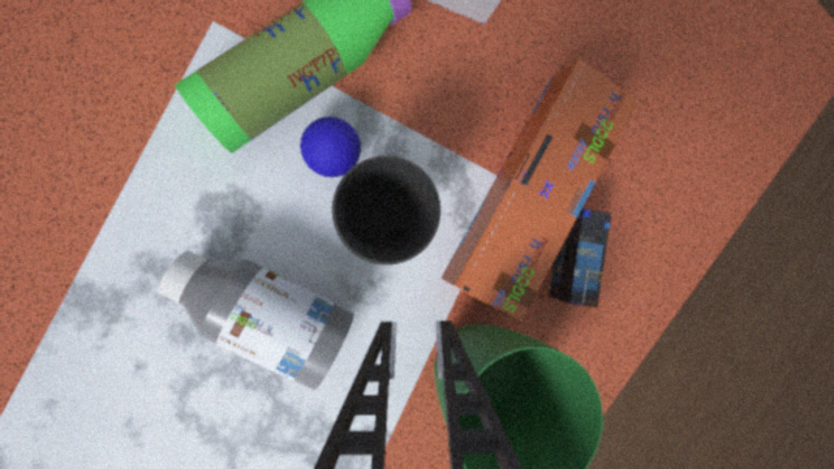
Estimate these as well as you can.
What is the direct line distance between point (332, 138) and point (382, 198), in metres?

0.057

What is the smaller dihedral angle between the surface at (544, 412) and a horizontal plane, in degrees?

84

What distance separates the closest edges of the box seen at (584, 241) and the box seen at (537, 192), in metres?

0.006

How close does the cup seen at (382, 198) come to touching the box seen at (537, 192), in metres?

0.039

